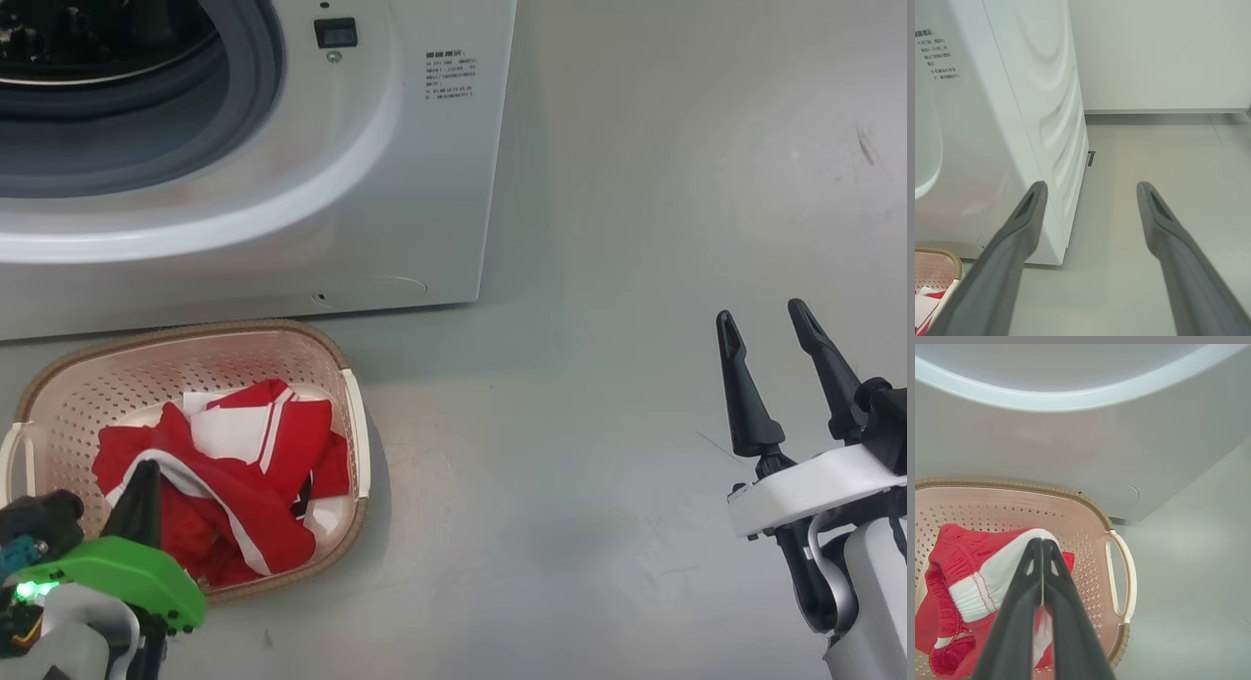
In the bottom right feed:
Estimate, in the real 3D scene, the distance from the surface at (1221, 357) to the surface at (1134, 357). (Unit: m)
They're about 0.068 m apart.
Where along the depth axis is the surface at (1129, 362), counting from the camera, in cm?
Estimated at 21.2 cm.
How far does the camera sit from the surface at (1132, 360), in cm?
The surface at (1132, 360) sits about 21.1 cm away.
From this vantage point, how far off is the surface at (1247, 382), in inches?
Roughly 8.8 in from the viewpoint.
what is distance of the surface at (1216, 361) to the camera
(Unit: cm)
20.5 cm from the camera.
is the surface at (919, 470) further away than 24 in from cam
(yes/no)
no
